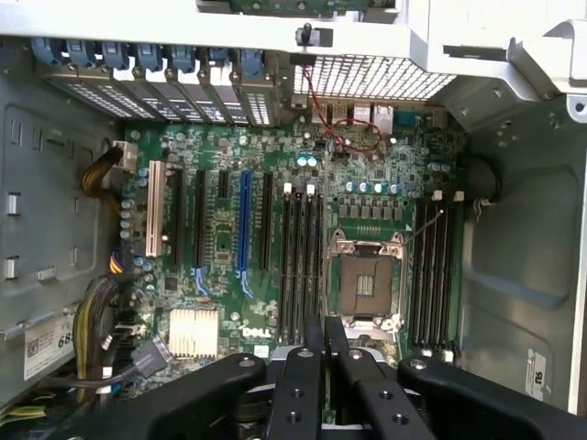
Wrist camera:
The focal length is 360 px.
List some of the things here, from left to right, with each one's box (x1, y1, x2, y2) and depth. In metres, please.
- black cable connector: [40, 336, 172, 389]; 0.334 m
- black yellow cable bundle: [73, 277, 118, 402]; 0.260 m
- black yellow cable bundle: [82, 147, 123, 214]; 0.270 m
- green computer motherboard: [121, 112, 465, 396]; 0.336 m
- black RAM slot: [171, 170, 186, 266]; 0.334 m
- black RAM slot: [193, 170, 206, 268]; 0.333 m
- black RAM slot: [217, 170, 229, 199]; 0.334 m
- blue expansion slot: [236, 171, 252, 278]; 0.333 m
- black RAM slot: [260, 173, 273, 270]; 0.336 m
- black RAM slot: [278, 194, 291, 344]; 0.337 m
- black RAM slot: [287, 192, 303, 344]; 0.338 m
- black RAM slot: [298, 197, 315, 328]; 0.338 m
- thin red wire: [303, 67, 382, 153]; 0.334 m
- black RAM slot: [311, 194, 323, 314]; 0.339 m
- black RAM slot: [408, 203, 426, 345]; 0.343 m
- black RAM slot: [419, 204, 435, 344]; 0.342 m
- black RAM slot: [424, 204, 439, 343]; 0.340 m
- black RAM slot: [429, 204, 447, 346]; 0.344 m
- black RAM slot: [440, 206, 462, 342]; 0.340 m

